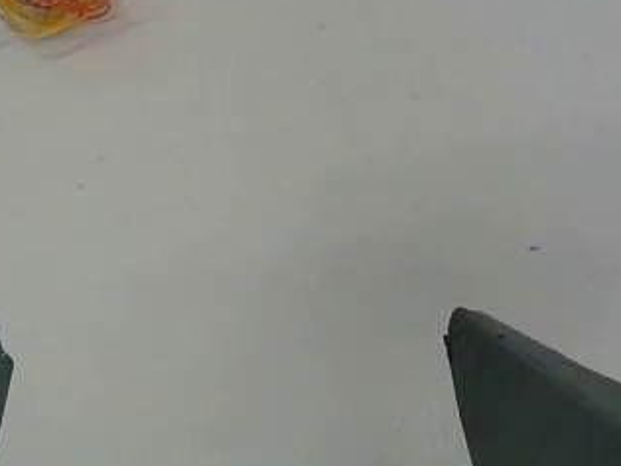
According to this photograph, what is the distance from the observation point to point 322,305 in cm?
31.2

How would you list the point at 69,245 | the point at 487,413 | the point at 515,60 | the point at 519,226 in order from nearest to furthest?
the point at 487,413 < the point at 519,226 < the point at 515,60 < the point at 69,245

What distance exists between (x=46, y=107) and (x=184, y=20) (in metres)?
0.086

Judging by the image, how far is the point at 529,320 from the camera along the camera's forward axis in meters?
0.288

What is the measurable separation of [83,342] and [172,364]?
0.047m

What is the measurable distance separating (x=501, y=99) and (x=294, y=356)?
0.437 feet

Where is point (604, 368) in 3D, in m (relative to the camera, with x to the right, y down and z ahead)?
(0.101, 0.047, 0.275)

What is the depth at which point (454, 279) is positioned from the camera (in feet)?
0.986

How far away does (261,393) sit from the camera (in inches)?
12.06

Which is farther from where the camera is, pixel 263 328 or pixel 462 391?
pixel 263 328

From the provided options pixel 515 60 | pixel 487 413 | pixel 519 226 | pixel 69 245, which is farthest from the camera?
pixel 69 245

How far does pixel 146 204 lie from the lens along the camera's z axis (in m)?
0.353

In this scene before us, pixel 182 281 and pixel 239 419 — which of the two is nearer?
pixel 239 419

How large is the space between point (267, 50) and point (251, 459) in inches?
7.31

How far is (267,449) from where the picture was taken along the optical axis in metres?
0.298

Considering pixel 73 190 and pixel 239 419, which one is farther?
pixel 73 190

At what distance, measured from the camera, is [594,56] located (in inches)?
12.43

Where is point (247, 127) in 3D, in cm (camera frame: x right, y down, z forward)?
(-2.9, -4.8, 35.2)

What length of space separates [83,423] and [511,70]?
0.765 ft

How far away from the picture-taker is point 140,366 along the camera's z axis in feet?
1.068

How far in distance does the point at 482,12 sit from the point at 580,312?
0.135m

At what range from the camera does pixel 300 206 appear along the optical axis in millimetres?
330

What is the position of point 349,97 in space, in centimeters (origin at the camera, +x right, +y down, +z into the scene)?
(1.7, -5.9, 34.1)
